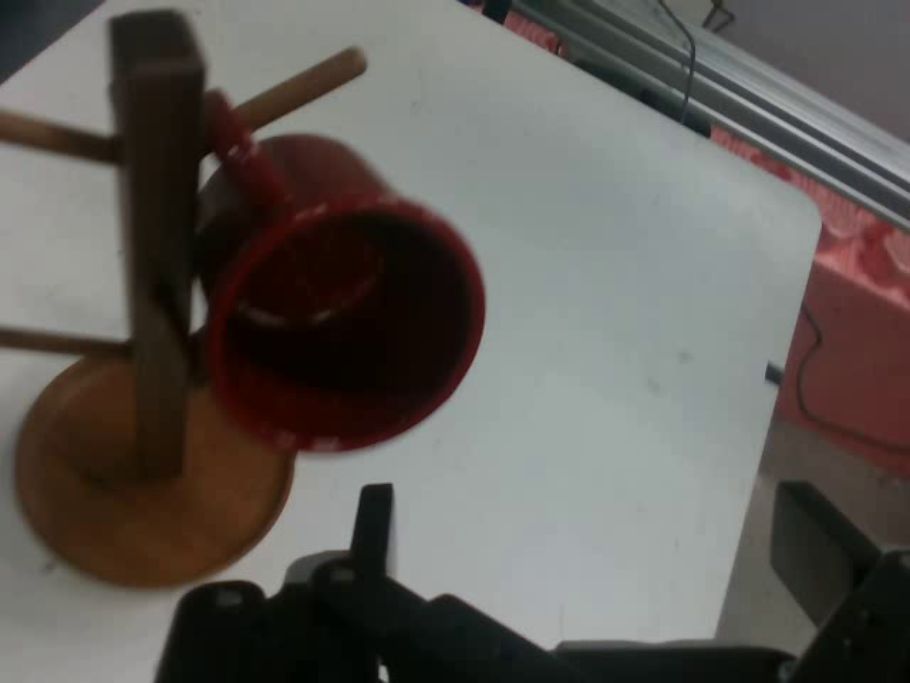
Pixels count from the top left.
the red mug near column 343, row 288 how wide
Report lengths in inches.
4.1in.
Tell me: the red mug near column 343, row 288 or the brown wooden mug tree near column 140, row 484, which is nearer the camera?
The red mug.
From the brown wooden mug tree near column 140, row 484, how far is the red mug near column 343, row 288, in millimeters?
193mm.
